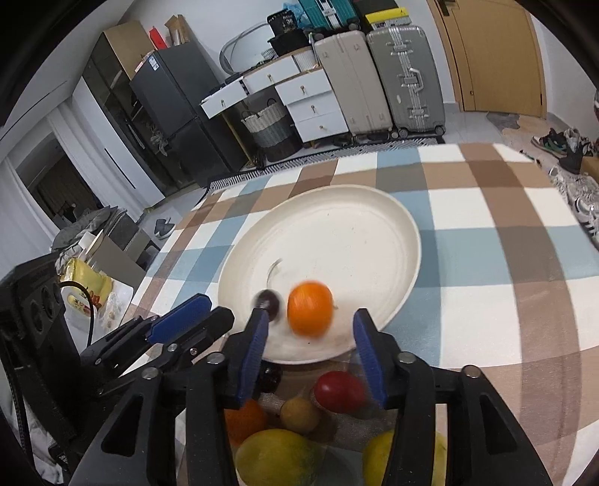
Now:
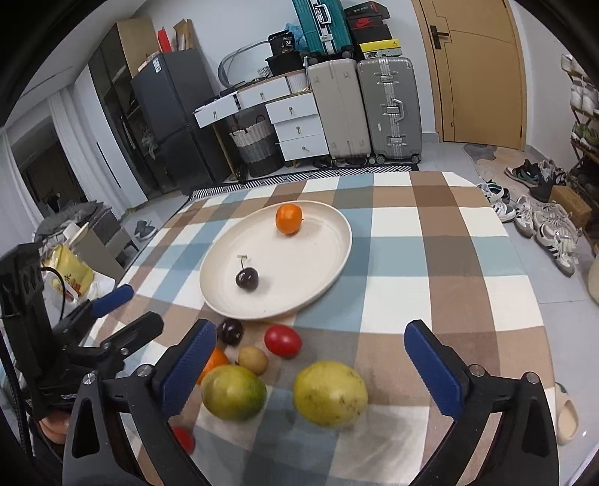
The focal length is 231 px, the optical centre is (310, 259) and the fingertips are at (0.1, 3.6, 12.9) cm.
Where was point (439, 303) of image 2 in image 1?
[527, 318]
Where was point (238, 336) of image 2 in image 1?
[276, 381]
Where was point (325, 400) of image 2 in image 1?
out of view
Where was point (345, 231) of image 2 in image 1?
[405, 224]
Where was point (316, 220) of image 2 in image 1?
[361, 210]
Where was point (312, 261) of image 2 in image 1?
[365, 268]
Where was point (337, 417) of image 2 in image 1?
out of view
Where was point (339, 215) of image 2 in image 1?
[391, 201]
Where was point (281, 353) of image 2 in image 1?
[337, 407]
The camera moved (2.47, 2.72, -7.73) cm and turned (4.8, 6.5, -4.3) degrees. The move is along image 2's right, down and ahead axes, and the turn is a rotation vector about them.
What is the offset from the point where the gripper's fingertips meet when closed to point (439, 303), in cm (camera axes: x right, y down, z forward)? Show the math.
Match in image 1: (527, 318)
Lens distortion: too large to triangulate
Depth ≈ 21.1 cm
Right of the camera ≈ 13.5 cm
Down from the camera ≈ 4.6 cm
Offset = (right, down, depth) − fingertips = (13.5, 4.6, 21.1) − (0.1, 3.6, 12.9) = (13.4, 1.0, 8.2) cm
Would closing now pinch that exact spot? no
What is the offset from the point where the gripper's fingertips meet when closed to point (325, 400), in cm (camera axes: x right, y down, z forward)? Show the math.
Match in image 1: out of view, so can't triangulate
Depth ≈ 13.2 cm
Right of the camera ≈ 1.0 cm
Down from the camera ≈ 9.4 cm
Offset = (right, down, depth) − fingertips = (1.0, 9.4, 13.2) − (0.1, 3.6, 12.9) = (0.9, 5.8, 0.3) cm
Would closing now pinch that exact spot? no
